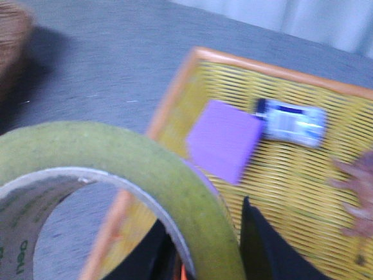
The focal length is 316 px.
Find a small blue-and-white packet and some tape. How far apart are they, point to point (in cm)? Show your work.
Small blue-and-white packet: at (292, 123), depth ≈ 36.2 cm
Tape: at (129, 167), depth ≈ 9.9 cm
Difference across the image ≈ 13.0 cm
Depth difference = 36.2 - 9.9 = 26.3 cm
Straight-line distance = sqrt(difference across the image^2 + depth difference^2) = sqrt(13.0^2 + 26.3^2) = 29.3 cm
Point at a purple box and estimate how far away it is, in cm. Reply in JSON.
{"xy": [222, 138], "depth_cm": 32.8}
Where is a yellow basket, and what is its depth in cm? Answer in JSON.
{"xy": [187, 84], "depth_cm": 36.0}
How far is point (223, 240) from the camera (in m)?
0.10
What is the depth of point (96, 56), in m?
0.46
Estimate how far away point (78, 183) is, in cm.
12.2
